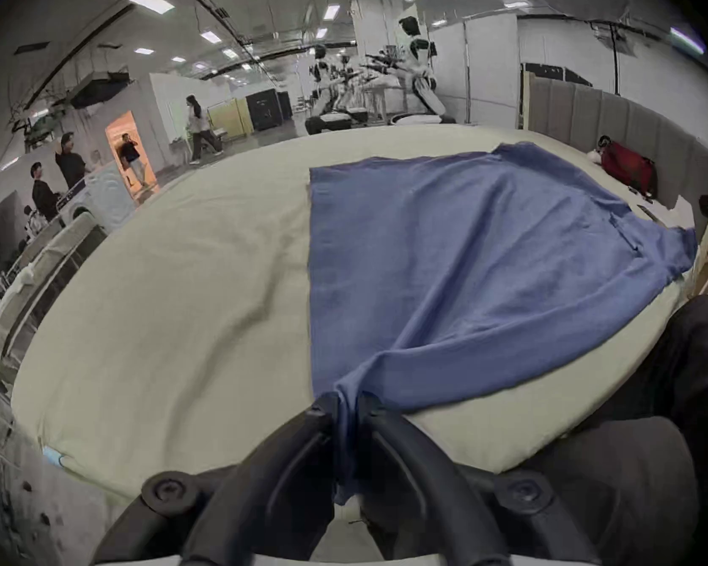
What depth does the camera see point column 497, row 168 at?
370 millimetres

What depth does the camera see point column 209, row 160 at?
4310 millimetres

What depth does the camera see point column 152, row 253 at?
311 millimetres

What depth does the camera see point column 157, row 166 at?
4593 millimetres

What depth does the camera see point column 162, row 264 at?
274 millimetres

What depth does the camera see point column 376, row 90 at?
2957 millimetres

